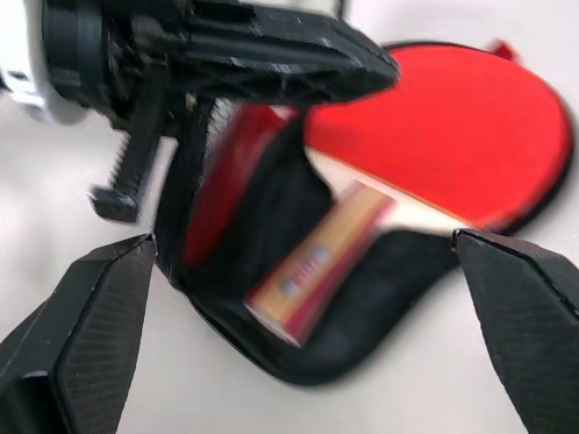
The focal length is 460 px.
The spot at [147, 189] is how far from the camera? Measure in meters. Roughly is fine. 0.13 m.
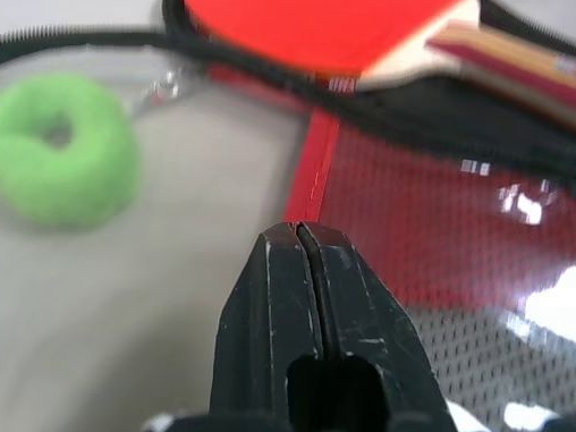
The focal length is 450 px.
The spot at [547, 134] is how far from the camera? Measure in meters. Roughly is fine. 0.19 m.
